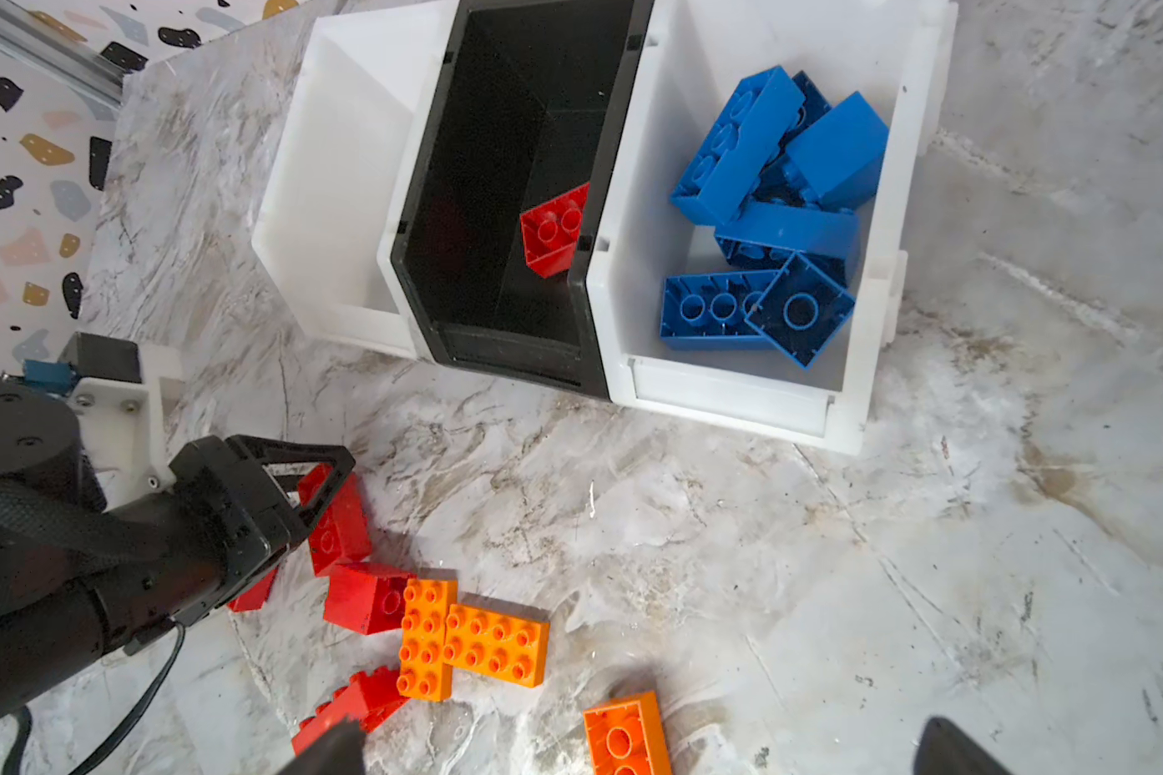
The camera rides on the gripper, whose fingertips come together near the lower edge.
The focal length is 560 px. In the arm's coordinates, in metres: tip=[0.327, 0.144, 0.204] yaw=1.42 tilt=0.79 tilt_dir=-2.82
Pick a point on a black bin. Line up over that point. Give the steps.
Black bin: pixel (512, 109)
Going straight down, the gripper lands at: (804, 632)
Gap right in the picture ≈ -0.144 m
Gap up in the picture ≈ 0.278 m
Picture right, in the arm's axes = (cos(yaw), sin(yaw)) = (cos(1.42), sin(1.42)) = (0.150, 0.989)
Picture up, in the arm's axes = (-sin(yaw), cos(yaw)) = (-0.989, 0.150)
Move = gap right × picture right + gap up × picture up = -0.144 × (0.150, 0.989) + 0.278 × (-0.989, 0.150) = (-0.297, -0.101) m
Target = tip + move = (0.327, 0.144) + (-0.297, -0.101) = (0.030, 0.043) m
Length of the move = √((-0.297)² + (-0.101)²) = 0.314 m
Lined up before moving (within 0.02 m)? 0.314 ≥ 0.02, so no
